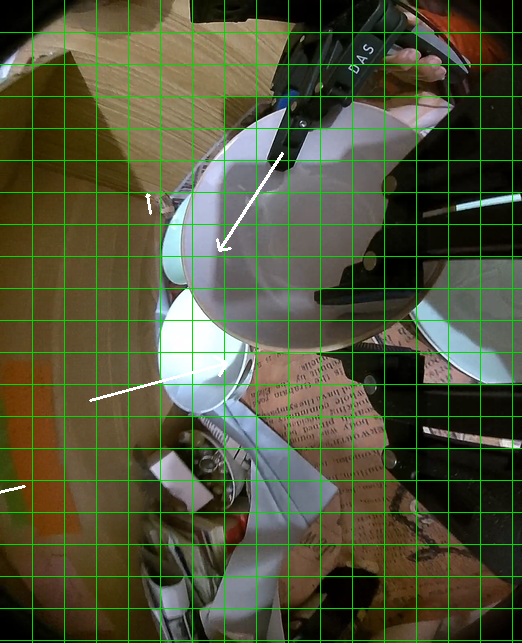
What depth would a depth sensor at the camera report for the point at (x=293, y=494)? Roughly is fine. 206mm
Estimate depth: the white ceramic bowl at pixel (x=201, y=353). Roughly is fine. 302mm
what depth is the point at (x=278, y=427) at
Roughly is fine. 236mm
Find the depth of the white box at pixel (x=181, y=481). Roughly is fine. 209mm
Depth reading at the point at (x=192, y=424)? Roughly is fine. 288mm
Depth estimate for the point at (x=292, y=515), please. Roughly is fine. 197mm
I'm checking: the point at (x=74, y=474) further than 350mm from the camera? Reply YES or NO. NO
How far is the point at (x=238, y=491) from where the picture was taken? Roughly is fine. 225mm
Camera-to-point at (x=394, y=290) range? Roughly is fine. 68mm
